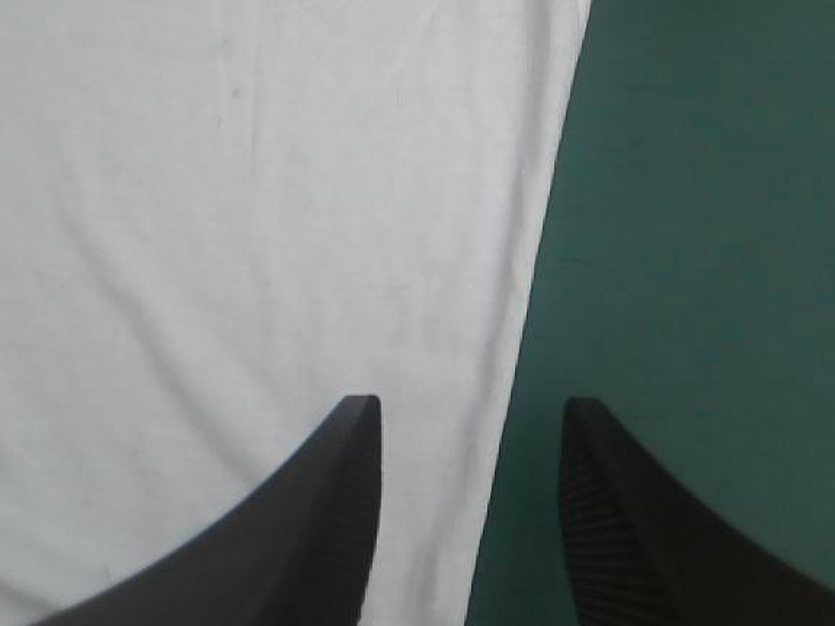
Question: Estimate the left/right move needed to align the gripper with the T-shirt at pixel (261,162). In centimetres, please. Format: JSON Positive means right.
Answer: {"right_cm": -9}

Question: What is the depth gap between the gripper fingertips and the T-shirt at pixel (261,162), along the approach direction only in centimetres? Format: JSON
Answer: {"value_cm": 20}

